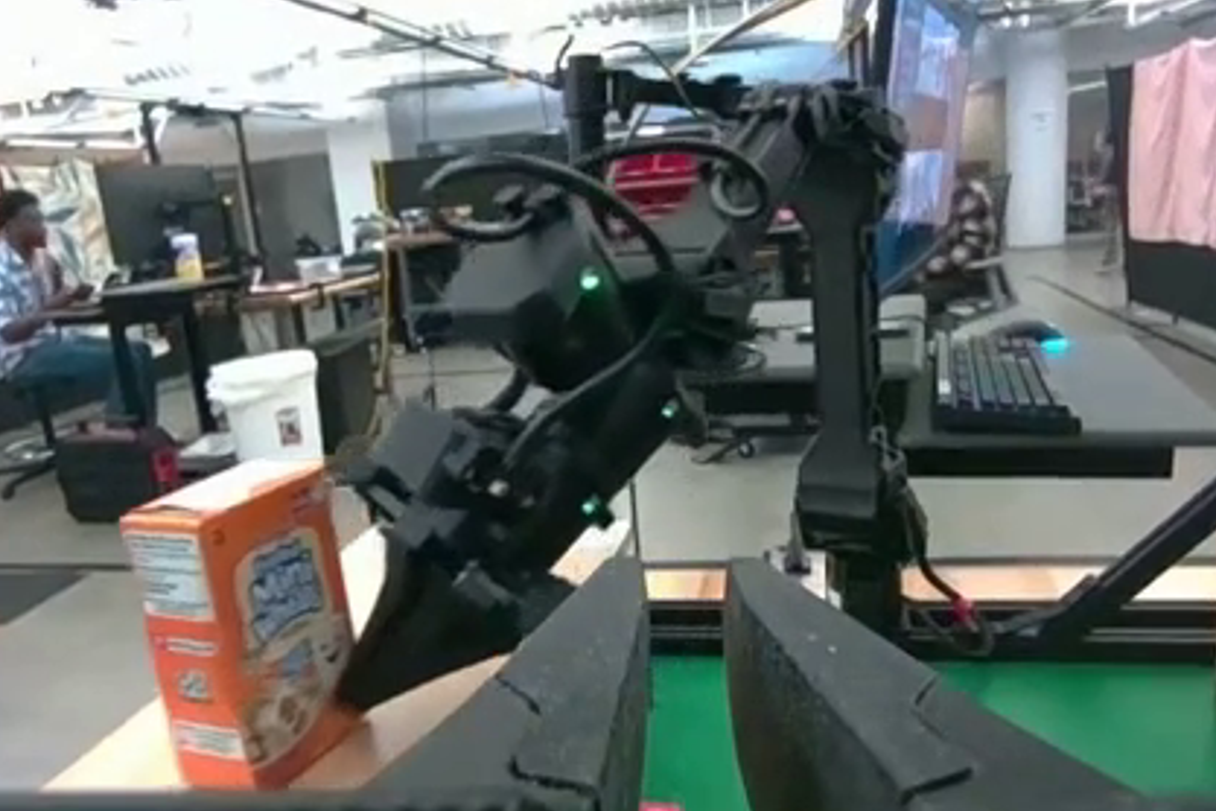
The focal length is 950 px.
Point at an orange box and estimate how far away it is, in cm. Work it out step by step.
Pixel: (231, 544)
Edges: (153, 651), (346, 606)
Size in the image = √((346 - 153)² + (651 - 606)²) = 198 px
True size ≈ 7.6 cm
Distance from the camera = focal length · true size / size in the image = 950 · 7.6 / 198 = 36.5 cm
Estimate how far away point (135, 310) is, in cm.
392.2
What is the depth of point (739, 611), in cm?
9.5
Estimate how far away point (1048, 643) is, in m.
0.70
